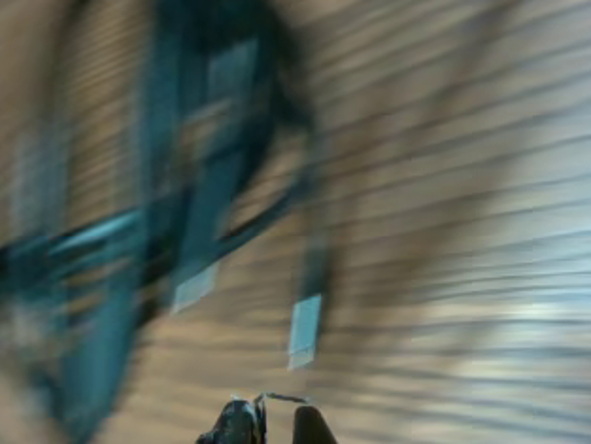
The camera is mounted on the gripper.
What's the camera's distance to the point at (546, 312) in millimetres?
180 millimeters
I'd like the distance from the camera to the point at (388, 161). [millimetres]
215 millimeters
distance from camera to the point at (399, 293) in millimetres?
209 millimeters
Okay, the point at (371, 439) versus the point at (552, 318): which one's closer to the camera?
The point at (552, 318)
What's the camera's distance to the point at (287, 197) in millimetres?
239 millimeters
